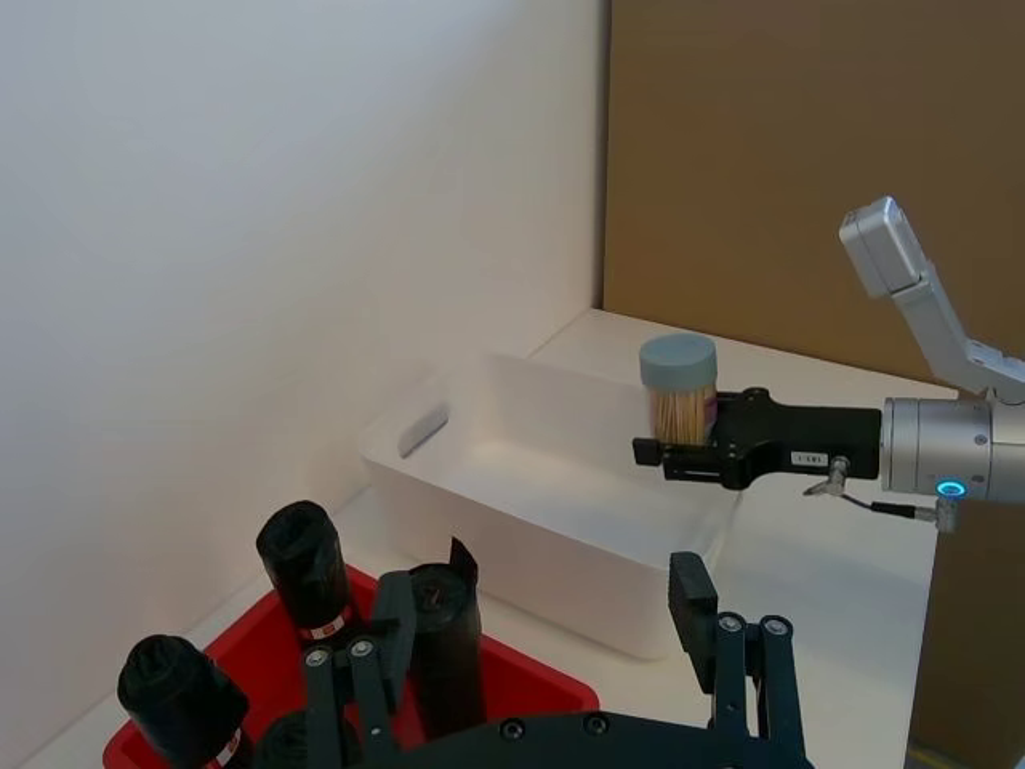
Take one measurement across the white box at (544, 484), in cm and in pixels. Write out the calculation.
Physical span ≈ 21.7 cm
Edges: (498, 596), (589, 376)
Span in pixels = √((589 - 498)² + (596 - 376)²) = 238 px
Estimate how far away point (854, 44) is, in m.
0.678
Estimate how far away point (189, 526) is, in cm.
48.5
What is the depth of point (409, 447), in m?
0.592
